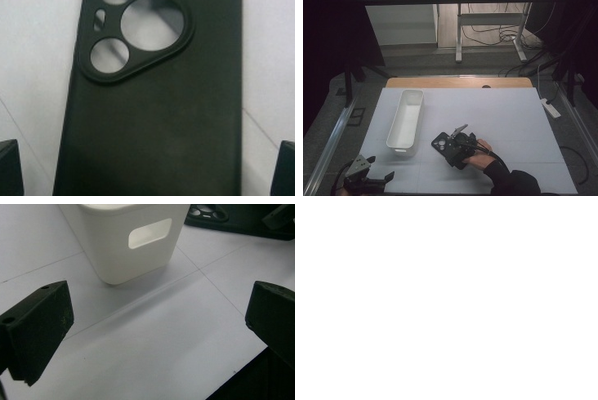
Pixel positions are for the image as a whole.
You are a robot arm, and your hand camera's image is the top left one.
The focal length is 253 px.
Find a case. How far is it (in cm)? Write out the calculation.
Pixel: (156, 147)
Opposite edges: (61, 135), (240, 136)
Size in pixels = sqrt((240 - 61)^2 + (136 - 135)^2) = 179 px
True size: about 7.7 cm
Depth = focal length * true size / size in pixels = 253 * 7.7 / 179 = 10.9 cm
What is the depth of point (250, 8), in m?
0.13
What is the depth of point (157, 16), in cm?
12.9
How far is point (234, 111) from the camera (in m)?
0.11
